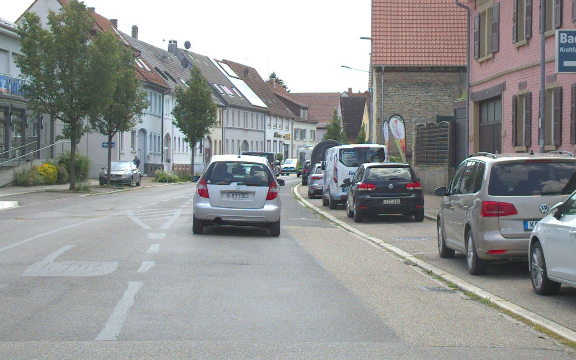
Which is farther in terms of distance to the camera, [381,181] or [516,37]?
[516,37]

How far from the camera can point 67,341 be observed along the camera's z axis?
959 cm

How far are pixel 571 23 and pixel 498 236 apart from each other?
1709 centimetres

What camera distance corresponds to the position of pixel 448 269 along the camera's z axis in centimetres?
1675

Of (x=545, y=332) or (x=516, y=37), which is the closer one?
(x=545, y=332)

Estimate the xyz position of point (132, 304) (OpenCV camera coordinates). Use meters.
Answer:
(-1.58, 1.25, 12.02)

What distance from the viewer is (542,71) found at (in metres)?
34.1

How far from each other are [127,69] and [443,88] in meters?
22.6

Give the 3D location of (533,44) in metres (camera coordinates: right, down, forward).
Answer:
(7.25, -3.97, 35.05)

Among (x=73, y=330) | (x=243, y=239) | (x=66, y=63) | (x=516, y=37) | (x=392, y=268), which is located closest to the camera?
(x=73, y=330)

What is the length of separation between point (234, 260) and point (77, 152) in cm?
4947

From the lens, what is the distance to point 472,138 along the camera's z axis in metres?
44.2

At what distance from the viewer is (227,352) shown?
30.2ft

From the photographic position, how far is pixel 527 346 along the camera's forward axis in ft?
32.7

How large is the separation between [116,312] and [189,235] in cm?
1085

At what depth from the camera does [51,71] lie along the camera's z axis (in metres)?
53.6

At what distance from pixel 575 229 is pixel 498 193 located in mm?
2954

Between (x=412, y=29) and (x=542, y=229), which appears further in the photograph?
(x=412, y=29)

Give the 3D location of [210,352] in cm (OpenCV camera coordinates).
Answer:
(-60, 132, 915)

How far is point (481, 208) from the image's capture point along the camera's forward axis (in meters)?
16.1

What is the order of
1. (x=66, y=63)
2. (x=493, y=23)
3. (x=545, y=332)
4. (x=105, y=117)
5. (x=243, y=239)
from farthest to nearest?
(x=105, y=117)
(x=66, y=63)
(x=493, y=23)
(x=243, y=239)
(x=545, y=332)

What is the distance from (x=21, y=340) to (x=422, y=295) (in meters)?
5.45

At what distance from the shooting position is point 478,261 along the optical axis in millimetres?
16033
